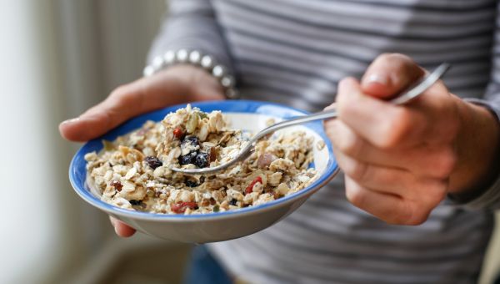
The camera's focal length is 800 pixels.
how big is the ceramic bowl at 227,218 lengthwise
I need it in centimeters. Number only. Answer: 15.7
What is the real-world size of the metal spoon at 322,115 at its longest, in centimeters? Number only. Answer: 16.0
Guess how far the metal spoon at 322,115 is from the lens. I need it in centimeters. Number only. Answer: 46.5
Where along the depth axis is the ceramic bowl at 227,218, counting from the camera, in centimeters? Number only. Answer: 46.5
